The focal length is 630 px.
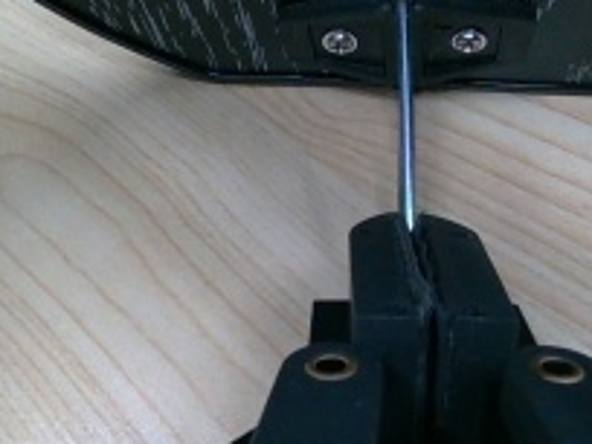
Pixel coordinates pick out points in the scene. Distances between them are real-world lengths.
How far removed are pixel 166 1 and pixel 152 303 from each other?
5.6 centimetres

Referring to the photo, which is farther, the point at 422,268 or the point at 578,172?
the point at 578,172

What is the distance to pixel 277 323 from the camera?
114 millimetres

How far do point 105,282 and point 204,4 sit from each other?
55 millimetres

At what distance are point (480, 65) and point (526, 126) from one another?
3.4cm

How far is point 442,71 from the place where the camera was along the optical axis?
108 millimetres

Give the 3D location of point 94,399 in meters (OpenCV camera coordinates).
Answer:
(-0.034, 0.030, 0.110)

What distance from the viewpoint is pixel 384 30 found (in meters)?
0.10

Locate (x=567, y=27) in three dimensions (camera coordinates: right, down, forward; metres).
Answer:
(0.042, -0.030, 0.096)

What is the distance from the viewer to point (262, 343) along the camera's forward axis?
0.367ft

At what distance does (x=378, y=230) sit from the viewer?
95 millimetres

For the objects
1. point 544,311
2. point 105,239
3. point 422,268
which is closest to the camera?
point 422,268

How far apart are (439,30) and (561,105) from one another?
5.2 cm

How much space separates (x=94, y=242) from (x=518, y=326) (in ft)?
0.29

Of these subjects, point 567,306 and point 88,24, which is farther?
point 88,24

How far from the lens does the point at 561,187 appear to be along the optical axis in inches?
4.79

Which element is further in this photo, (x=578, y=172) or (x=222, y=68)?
(x=222, y=68)

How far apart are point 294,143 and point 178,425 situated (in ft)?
0.20

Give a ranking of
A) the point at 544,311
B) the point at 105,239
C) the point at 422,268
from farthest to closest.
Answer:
the point at 105,239, the point at 544,311, the point at 422,268

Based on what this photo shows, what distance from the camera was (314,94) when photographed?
0.469 ft

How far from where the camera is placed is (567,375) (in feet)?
0.22

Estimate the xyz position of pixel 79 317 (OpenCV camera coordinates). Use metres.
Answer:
(-0.039, 0.018, 0.120)

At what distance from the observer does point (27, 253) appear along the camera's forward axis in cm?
12.9
